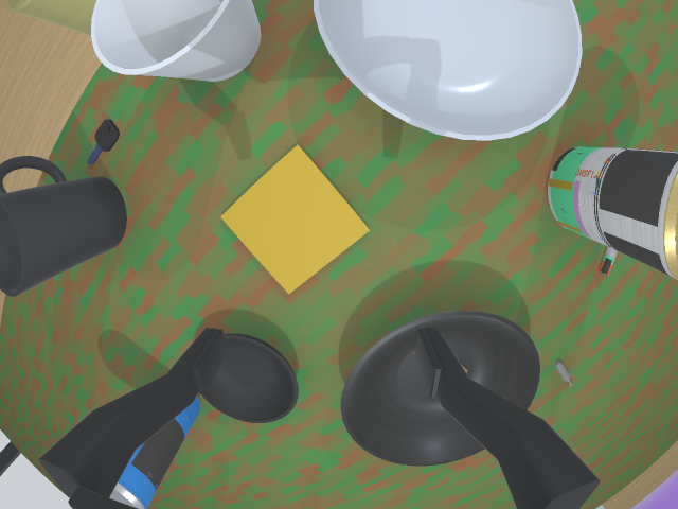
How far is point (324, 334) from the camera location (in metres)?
0.25

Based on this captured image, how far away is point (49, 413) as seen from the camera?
328 millimetres

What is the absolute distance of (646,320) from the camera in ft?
0.77

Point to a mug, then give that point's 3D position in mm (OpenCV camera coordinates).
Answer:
(54,224), at (-180, -19, 151)

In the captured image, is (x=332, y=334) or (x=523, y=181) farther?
(x=332, y=334)

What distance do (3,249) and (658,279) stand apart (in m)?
0.57

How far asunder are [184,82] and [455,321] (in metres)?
0.27

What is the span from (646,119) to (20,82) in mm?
2132

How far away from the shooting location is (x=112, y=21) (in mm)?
120

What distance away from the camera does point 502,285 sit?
0.755ft

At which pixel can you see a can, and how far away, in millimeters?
[620, 200], 126 millimeters

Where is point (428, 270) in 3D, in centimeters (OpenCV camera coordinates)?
(6.5, 1.2, 23.0)

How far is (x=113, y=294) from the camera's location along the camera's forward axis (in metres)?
0.25

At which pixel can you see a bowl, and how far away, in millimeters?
[400,397], 258 millimeters

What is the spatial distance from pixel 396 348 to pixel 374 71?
7.70 inches

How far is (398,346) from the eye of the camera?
0.24 m

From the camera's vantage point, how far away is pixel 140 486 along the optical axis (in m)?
0.16

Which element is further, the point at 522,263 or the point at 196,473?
the point at 196,473

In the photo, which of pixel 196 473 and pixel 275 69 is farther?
pixel 196 473

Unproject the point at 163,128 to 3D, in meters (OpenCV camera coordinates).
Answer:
(-0.132, -0.094, 0.209)

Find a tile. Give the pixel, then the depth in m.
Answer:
[295, 220], 0.219 m

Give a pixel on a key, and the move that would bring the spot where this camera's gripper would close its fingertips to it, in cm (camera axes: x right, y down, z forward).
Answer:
[104, 139], offset (-18.5, -12.6, 9.4)

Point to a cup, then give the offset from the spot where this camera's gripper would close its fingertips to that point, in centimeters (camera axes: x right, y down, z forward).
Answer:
(171,31), offset (-10.9, -18.6, 5.4)
